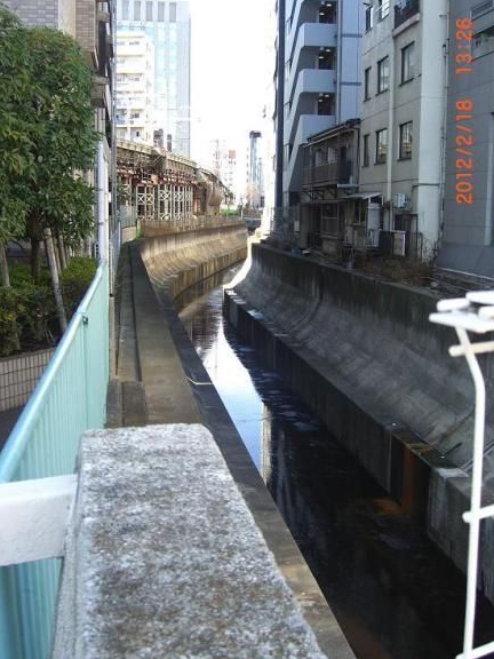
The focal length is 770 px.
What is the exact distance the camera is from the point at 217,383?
22.2 meters

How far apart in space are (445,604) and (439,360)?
5.26 meters

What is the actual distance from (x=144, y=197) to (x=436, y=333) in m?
55.7

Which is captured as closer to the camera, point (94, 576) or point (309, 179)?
point (94, 576)

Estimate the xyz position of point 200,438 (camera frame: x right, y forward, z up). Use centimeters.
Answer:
(-16, 257, -37)

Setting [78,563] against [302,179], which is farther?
[302,179]

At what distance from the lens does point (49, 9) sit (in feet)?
50.8

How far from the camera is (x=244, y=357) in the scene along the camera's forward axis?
26864 millimetres

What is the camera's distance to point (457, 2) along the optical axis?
21.9 metres

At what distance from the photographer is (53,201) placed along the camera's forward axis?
10466mm

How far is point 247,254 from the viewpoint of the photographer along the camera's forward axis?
7392 centimetres

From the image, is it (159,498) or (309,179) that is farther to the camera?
(309,179)

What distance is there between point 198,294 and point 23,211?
34.8 metres

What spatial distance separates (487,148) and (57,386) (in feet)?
62.4

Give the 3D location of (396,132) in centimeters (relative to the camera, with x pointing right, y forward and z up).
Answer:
(503, 2588, 664)

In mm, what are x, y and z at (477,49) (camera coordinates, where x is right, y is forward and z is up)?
(6227, 20801, 7554)

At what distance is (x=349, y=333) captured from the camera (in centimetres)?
1977

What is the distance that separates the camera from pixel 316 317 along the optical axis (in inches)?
929

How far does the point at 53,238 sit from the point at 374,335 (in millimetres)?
8482

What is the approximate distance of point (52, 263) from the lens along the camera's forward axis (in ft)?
33.9

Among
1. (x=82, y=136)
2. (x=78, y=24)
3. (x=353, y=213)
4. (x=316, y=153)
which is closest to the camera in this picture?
(x=82, y=136)

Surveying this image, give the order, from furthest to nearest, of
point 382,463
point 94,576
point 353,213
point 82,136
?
point 353,213
point 382,463
point 82,136
point 94,576

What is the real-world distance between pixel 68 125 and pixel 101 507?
31.4 feet
